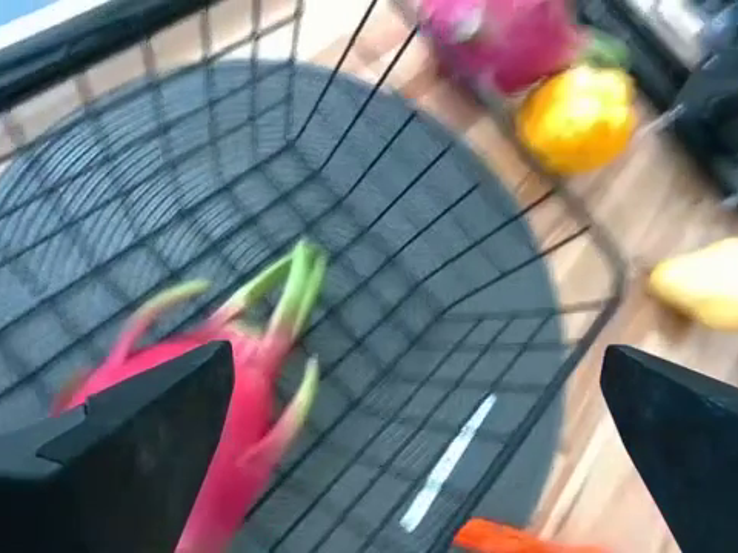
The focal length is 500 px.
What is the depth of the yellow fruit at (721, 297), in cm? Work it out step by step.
Real span ≈ 6.8 cm
Edge pixels: (704, 247), (733, 329)
Span in the image = √((733 − 704)² + (329 − 247)²) = 87 px
Depth = focal length × real span ÷ span in the image = 500 × 6.8 ÷ 87 = 39.1 cm
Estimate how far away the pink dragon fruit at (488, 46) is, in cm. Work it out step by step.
Real span ≈ 10.5 cm
Edge pixels: (438, 46), (578, 46)
Span in the image = 578 − 438 = 140 px
Depth = focal length × real span ÷ span in the image = 500 × 10.5 ÷ 140 = 37.5 cm
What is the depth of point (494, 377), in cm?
34.3
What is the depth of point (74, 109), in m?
0.29
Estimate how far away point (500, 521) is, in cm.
31.5
